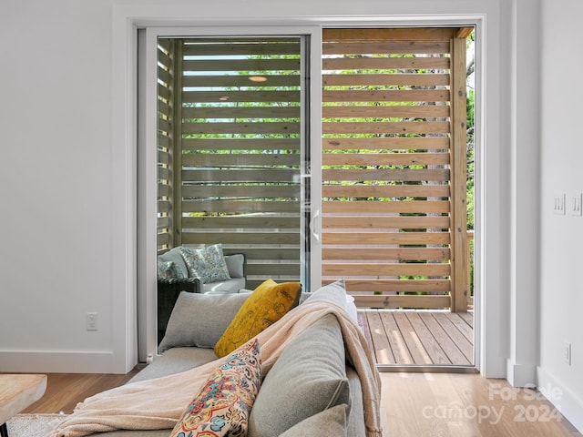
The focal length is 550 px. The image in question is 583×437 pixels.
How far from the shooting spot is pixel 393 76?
18.2 feet

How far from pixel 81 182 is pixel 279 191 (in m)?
1.33

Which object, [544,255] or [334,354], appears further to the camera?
[544,255]

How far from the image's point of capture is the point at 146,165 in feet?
12.5

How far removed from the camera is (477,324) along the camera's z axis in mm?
3717

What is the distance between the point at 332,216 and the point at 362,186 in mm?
426

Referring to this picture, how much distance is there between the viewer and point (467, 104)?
239 inches

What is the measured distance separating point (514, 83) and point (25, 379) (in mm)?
3150

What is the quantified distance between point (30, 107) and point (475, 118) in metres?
3.01

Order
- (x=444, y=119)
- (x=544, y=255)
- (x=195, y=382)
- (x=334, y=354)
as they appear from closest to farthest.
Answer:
(x=334, y=354)
(x=195, y=382)
(x=544, y=255)
(x=444, y=119)

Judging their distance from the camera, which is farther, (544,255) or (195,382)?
(544,255)

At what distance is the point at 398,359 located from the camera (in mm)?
4211

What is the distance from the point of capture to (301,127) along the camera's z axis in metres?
3.74

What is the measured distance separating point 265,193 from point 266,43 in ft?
3.33

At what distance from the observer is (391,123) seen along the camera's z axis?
5.58m

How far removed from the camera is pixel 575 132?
284 centimetres

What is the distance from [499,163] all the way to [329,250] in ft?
7.80

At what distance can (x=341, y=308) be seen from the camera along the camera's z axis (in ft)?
6.73

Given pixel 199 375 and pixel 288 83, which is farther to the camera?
pixel 288 83

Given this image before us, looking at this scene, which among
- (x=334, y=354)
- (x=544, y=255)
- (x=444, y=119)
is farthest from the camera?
(x=444, y=119)

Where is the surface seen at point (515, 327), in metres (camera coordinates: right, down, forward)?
(1.39, 0.68, 3.46)

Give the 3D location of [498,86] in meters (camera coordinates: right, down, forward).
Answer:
(1.33, -0.85, 3.55)

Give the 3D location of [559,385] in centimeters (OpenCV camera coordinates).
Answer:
(148, 92, 305)
